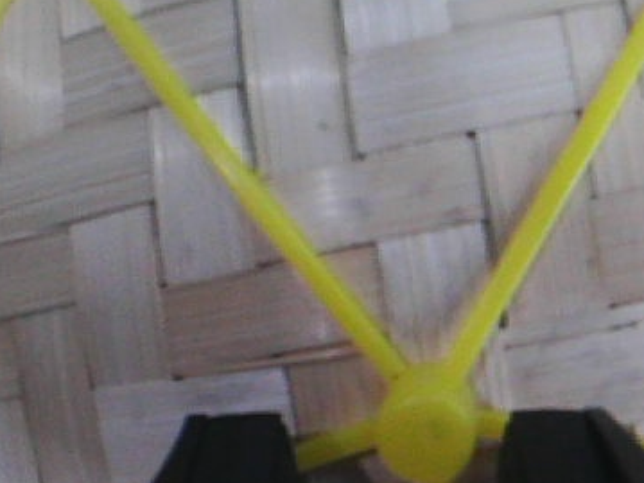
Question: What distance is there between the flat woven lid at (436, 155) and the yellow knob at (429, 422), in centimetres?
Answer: 4

